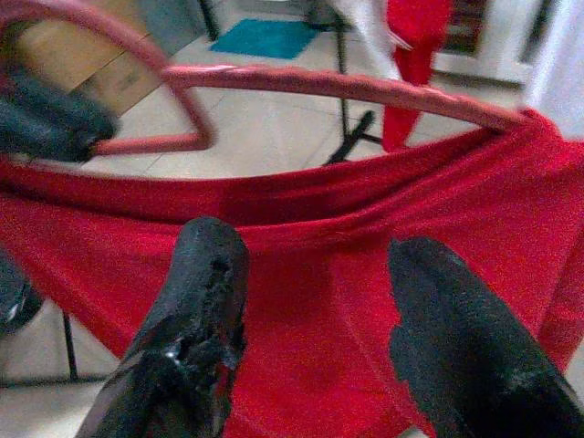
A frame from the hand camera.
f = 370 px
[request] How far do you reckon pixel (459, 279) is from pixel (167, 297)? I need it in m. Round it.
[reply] 0.06 metres
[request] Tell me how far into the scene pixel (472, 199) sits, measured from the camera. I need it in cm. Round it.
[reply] 14 centimetres
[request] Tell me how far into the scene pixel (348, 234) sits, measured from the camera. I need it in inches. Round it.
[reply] 6 inches
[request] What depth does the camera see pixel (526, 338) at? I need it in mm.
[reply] 62 millimetres
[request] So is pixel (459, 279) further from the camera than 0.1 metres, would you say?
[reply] No
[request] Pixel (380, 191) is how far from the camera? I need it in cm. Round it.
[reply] 14 centimetres
